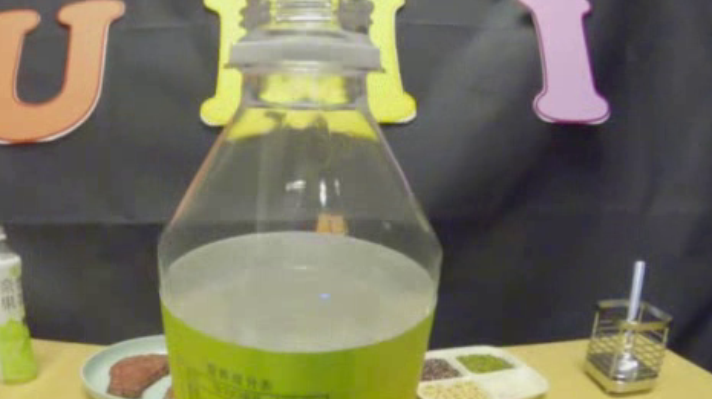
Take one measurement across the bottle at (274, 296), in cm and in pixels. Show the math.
Physical size ≈ 5.8 cm
Opposite edges: (161, 296), (435, 296)
Size in the image = 435 - 161 = 274 px
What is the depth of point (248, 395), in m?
0.094
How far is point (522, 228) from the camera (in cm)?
74.9
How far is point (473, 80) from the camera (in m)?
0.727
